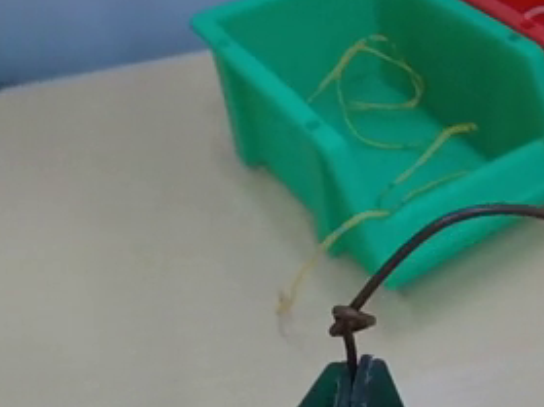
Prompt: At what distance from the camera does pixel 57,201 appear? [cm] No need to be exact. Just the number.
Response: 46

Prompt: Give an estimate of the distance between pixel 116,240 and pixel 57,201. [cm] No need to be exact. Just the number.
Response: 5

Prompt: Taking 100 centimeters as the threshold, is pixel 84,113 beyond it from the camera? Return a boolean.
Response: false

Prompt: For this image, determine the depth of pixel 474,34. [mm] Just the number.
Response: 380

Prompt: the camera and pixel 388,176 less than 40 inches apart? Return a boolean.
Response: true

